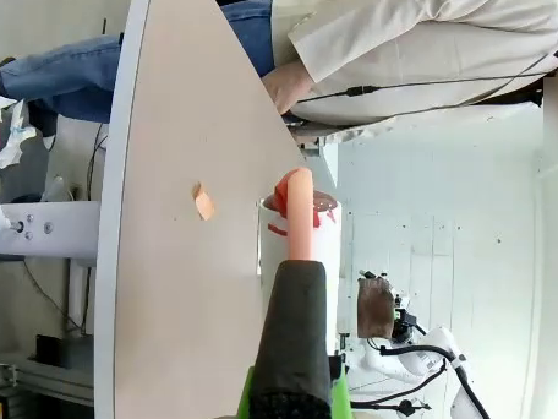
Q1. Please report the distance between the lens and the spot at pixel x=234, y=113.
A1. 488 mm

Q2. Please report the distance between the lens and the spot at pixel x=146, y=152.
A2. 293 mm

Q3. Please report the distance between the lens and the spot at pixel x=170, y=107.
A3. 328 mm

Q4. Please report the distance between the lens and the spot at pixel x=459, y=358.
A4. 1262 mm

